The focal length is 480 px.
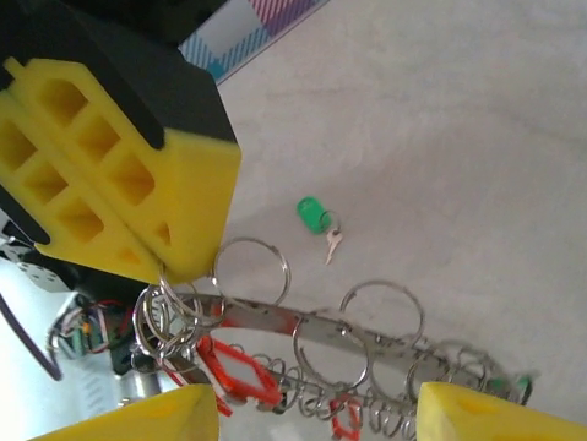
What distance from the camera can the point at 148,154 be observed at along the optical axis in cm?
11.3

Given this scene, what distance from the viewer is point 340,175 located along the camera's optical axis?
46.9 centimetres

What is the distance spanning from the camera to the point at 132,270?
125 mm

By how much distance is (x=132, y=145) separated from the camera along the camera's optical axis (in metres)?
0.113

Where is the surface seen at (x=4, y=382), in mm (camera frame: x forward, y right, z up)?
(535, -320, -180)

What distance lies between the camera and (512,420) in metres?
0.072

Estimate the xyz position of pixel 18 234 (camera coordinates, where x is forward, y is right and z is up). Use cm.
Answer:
(39.5, -22.3, -1.2)

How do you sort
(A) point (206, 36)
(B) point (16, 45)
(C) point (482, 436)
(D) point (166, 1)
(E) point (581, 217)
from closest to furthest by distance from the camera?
1. (C) point (482, 436)
2. (B) point (16, 45)
3. (D) point (166, 1)
4. (E) point (581, 217)
5. (A) point (206, 36)

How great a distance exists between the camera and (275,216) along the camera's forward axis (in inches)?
18.90

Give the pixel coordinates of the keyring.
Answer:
(326,336)

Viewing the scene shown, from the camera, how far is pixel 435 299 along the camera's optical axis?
356mm

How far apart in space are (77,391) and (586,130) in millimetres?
515

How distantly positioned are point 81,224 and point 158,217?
0.025m

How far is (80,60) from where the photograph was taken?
110mm

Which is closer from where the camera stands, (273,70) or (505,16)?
(505,16)

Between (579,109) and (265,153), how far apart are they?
1.009ft

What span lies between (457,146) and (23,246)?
0.380 meters

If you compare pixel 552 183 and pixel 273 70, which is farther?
pixel 273 70
